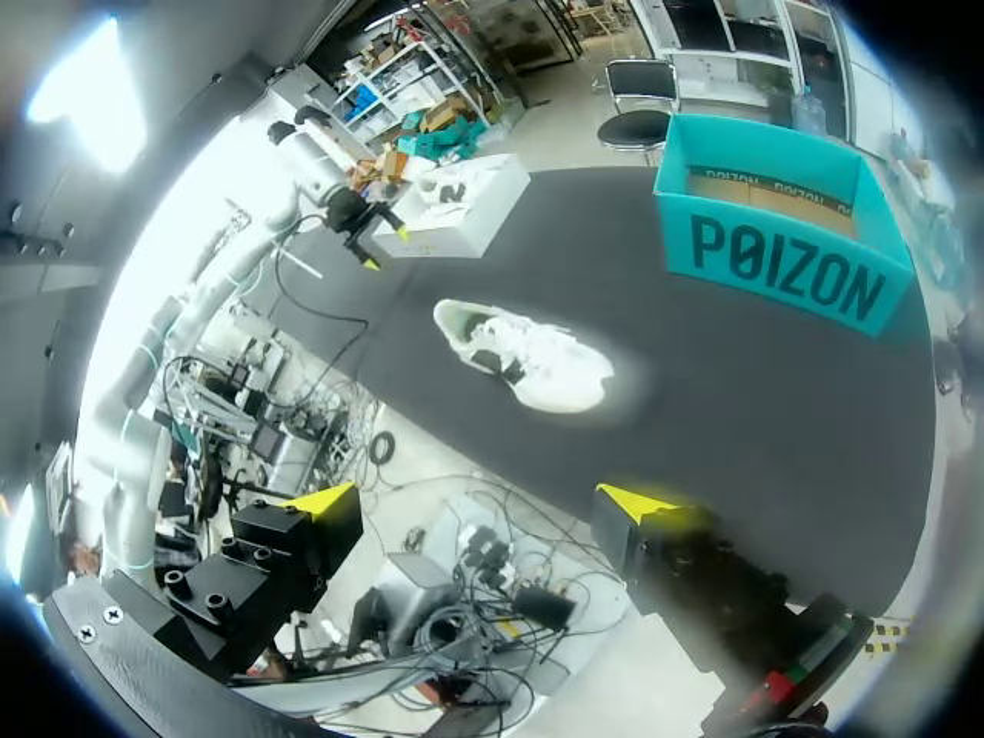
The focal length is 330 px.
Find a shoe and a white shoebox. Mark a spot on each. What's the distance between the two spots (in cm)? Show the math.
Shoe: pixel (555, 375), depth ~ 40.2 cm
White shoebox: pixel (442, 229), depth ~ 65.7 cm
Offset in the image plane ~ 36.2 cm
Depth offset = 65.7 - 40.2 = 25.5 cm
Straight-line distance = sqrt(offset in the image plane**2 + depth offset**2) = sqrt(36.2**2 + 25.5**2) = 44.3 cm
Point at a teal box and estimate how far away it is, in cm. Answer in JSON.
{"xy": [740, 242], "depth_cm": 29.4}
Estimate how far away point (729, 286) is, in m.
0.38
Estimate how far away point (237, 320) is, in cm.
322.4
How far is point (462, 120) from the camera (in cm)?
272.3
